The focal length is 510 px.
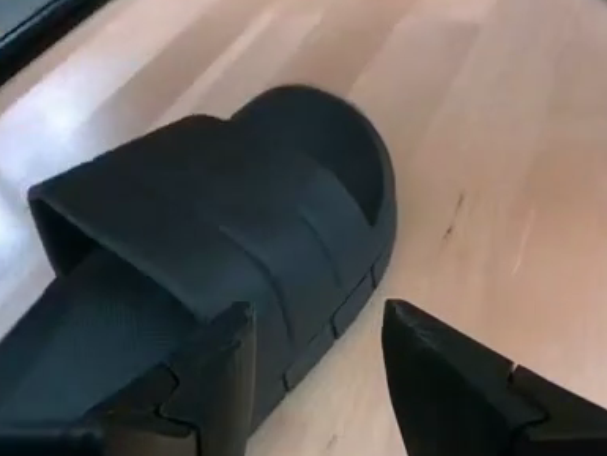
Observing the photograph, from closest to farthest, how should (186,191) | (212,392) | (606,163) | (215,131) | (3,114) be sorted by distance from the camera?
(212,392) → (186,191) → (215,131) → (606,163) → (3,114)

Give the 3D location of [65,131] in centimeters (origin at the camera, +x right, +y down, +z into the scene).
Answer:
(-14.7, -5.9, 30.6)

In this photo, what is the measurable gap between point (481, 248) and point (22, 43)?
361 millimetres

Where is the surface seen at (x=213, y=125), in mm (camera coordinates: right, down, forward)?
(-32, -36, 181)

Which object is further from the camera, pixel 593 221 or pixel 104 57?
pixel 104 57

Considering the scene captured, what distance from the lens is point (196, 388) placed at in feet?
0.219

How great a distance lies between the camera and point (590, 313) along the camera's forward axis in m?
0.174

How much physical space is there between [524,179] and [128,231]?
0.531 ft

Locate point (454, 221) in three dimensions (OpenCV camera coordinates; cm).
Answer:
(6.0, -0.2, 20.9)

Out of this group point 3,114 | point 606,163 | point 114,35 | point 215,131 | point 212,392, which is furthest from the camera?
point 114,35

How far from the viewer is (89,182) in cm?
15.6

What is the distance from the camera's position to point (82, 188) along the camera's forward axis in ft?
0.503

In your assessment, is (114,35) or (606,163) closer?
(606,163)

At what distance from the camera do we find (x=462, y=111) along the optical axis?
252mm

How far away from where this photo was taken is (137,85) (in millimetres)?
327

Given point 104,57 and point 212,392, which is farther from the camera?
point 104,57

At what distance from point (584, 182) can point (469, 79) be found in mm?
86

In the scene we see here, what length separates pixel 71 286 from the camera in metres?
0.178

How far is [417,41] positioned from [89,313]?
23.4cm

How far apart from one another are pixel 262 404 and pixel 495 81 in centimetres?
20.0

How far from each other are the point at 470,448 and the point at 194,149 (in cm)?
12.8

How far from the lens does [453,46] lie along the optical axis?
29.1 centimetres

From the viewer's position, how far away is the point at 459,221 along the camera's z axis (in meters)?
0.208
